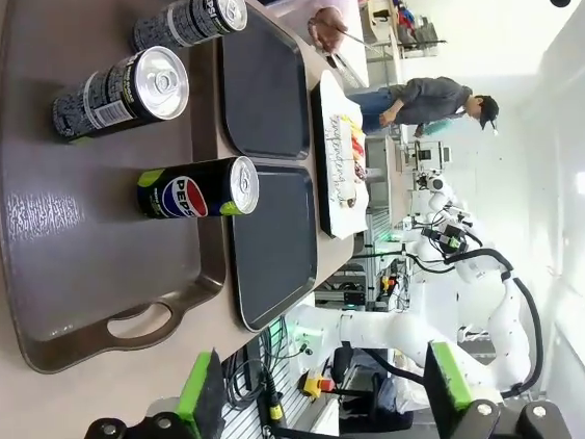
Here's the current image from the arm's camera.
What's the front-to-back distance from the brown tray at (58, 250) to the spot at (521, 65), relative to the camera? A rough figure will do. -> 2951 mm
What's the front-to-back distance from the spot at (312, 277) to the spot at (414, 66), relative to the camera? A rough figure will do. -> 2926 mm
What's the front-to-back distance from the spot at (525, 363) to the spot at (574, 355), relative to the camera? A rough figure will do. -> 1733 mm
What's the front-to-back distance from the spot at (89, 371) to the spot at (234, 233), relative to the camera? A rough figure will do. -> 236 mm
Tell me the distance between the spot at (521, 65) and the brown tray at (58, 250). A rough figure will do. -> 4263 mm
what's the real distance the spot at (89, 371) to the spot at (414, 66)
A rough figure will do. -> 4182 mm
Give me the direct distance from the spot at (312, 277) to the spot at (525, 363). A rough figure will do. -> 663 mm
